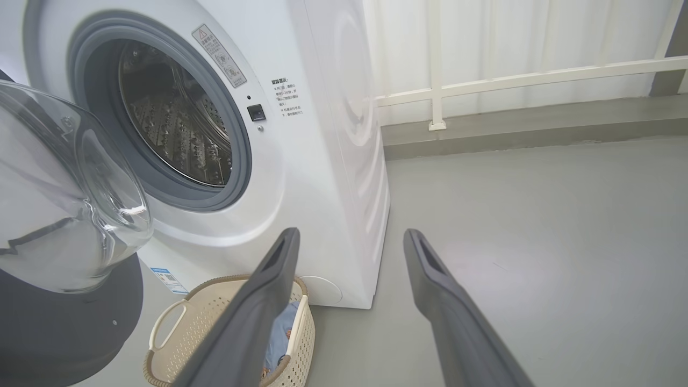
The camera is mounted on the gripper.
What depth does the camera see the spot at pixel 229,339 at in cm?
5.7 cm
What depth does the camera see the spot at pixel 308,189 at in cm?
39.7 cm
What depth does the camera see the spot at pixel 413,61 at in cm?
103.9 cm
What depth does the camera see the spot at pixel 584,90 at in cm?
101.2 cm
